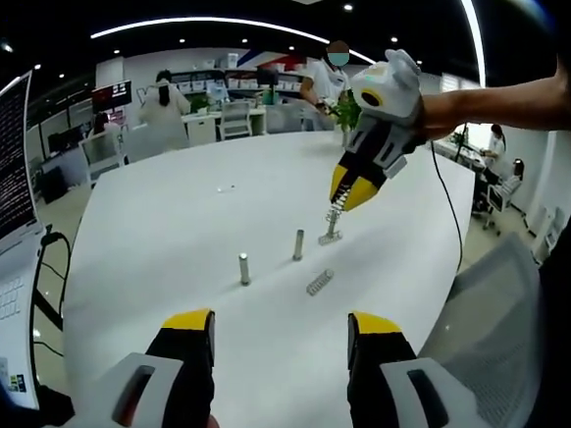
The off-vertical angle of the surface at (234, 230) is 90°.
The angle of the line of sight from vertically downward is 58°.
